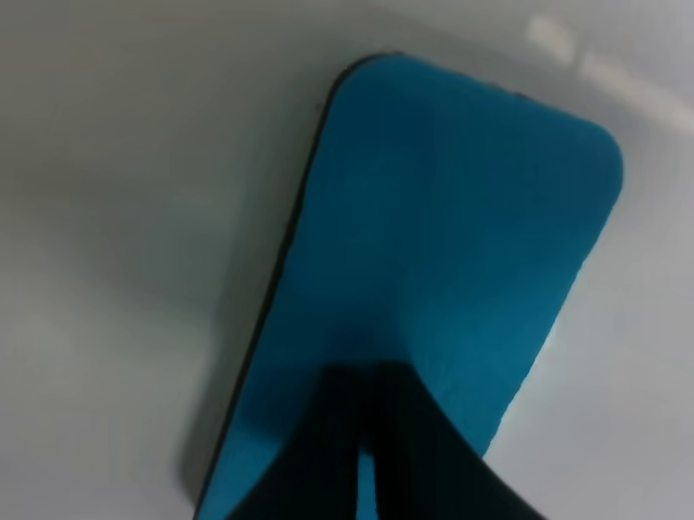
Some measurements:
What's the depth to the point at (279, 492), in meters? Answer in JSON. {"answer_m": 0.079}
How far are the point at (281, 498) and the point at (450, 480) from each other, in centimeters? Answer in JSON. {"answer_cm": 2.1}
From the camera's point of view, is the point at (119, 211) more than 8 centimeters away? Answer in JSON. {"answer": true}
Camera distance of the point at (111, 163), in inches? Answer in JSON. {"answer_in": 4.5}
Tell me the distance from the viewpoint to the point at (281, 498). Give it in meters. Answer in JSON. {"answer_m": 0.078}
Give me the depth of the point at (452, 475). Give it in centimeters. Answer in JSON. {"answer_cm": 8.3}
